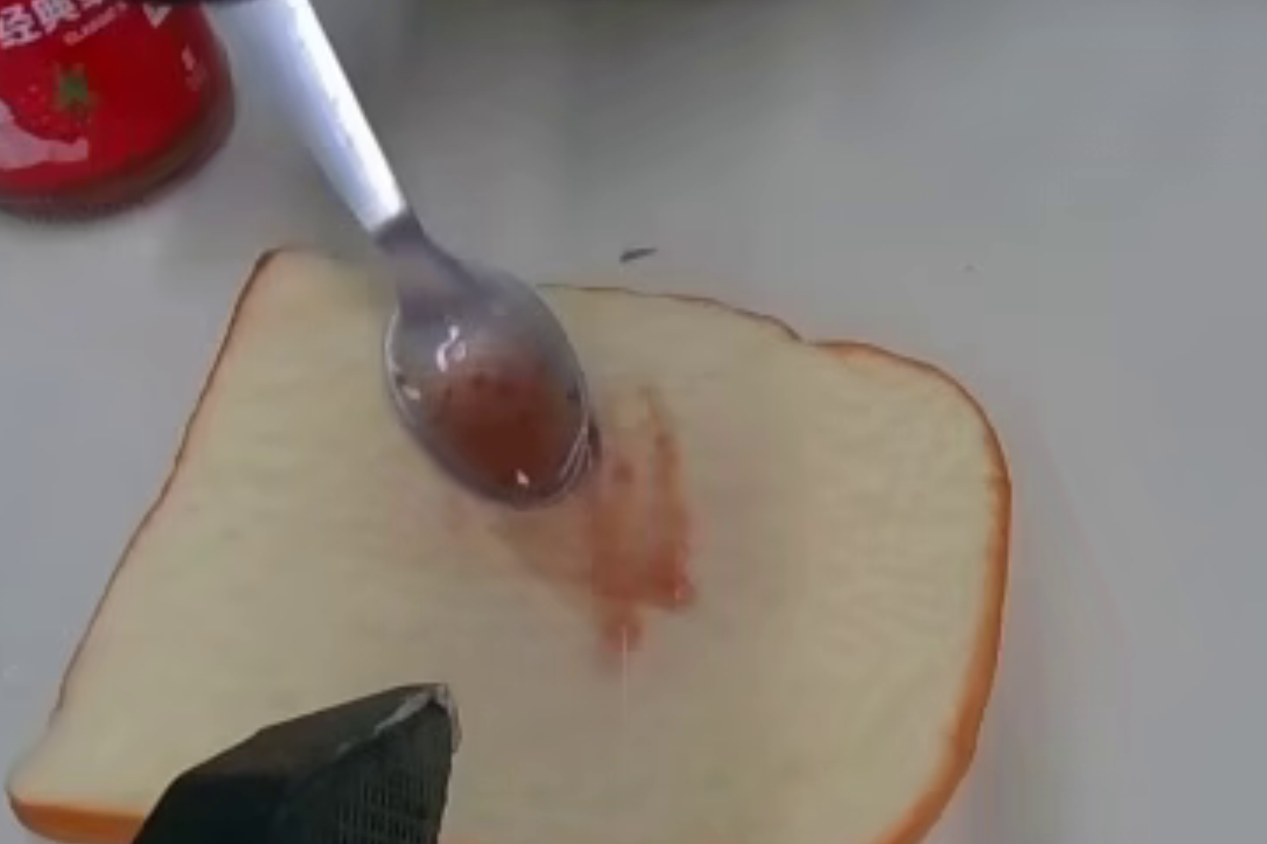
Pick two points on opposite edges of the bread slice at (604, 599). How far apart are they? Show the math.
Actual span ~ 14.0 cm
Edge pixels: (136, 538), (1000, 651)
Span in pixels = sqrt((1000 - 136)**2 + (651 - 538)**2) = 871 px
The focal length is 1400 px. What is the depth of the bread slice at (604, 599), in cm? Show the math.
Depth = focal length * actual span / span in pixels = 1400 * 14.0 / 871 = 22.5 cm
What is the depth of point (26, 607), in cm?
22.7
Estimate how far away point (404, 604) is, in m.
0.215
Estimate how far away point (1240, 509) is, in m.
0.231
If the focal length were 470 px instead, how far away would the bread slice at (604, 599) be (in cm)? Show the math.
Depth = focal length * actual span / span in pixels = 470 * 14.0 / 871 = 7.6 cm
